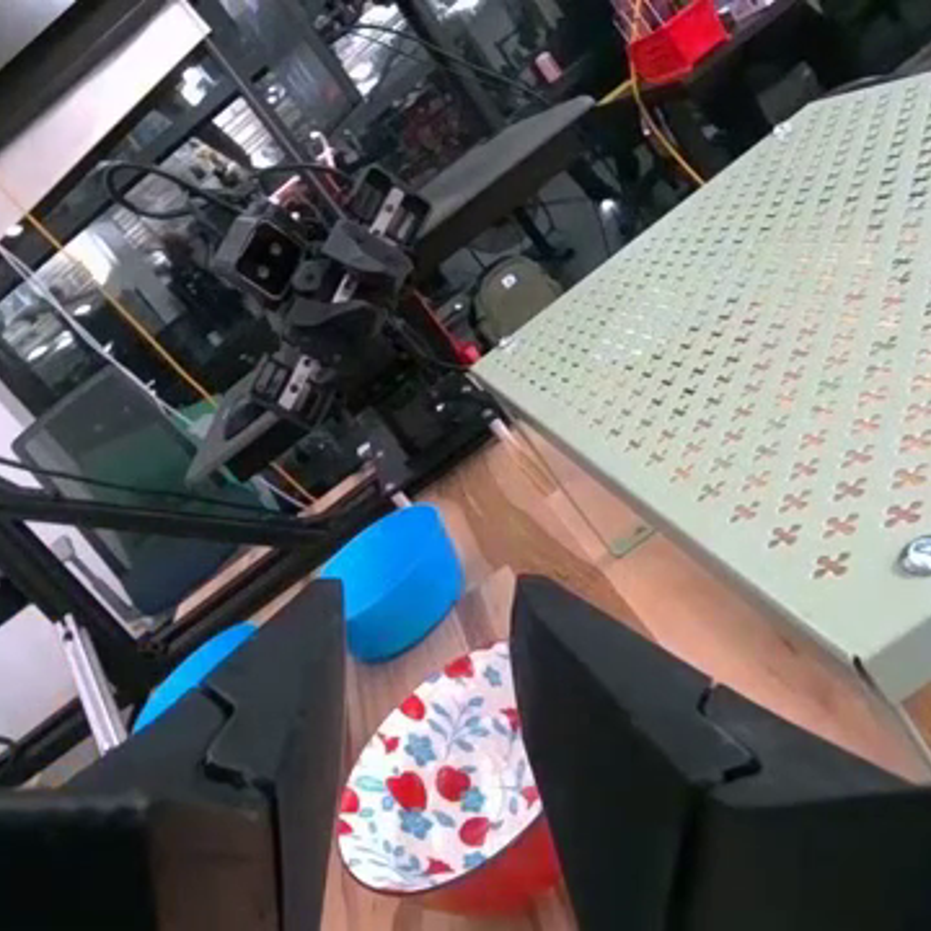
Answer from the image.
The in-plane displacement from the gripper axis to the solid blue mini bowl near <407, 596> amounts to 20 millimetres to the right and 207 millimetres down.
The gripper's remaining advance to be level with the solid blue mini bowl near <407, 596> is 376 millimetres.
